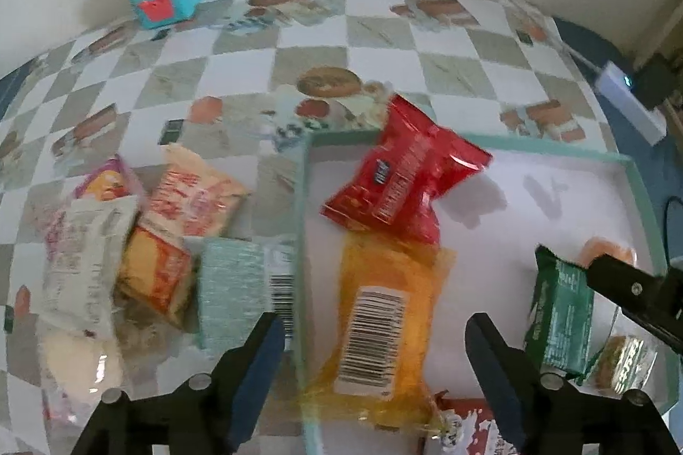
- What's the distance from my viewpoint to the red packet seen at (406, 179)? (Unit: centimetres)
- Roughly 16.8cm.
- Find the real distance, not the image one, between the green packet seen at (559, 310) and the barcode seen at (385, 321). (Unit: centimetres)
- Somewhere around 11.3cm.
- Need depth of the barcode seen at (385, 321) from the camera. (Unit: centimetres)
- That's 13.8cm.
- For my lab report, what is the width of the barcode seen at (385, 321)? (Unit: centimetres)
- Roughly 2.5cm.
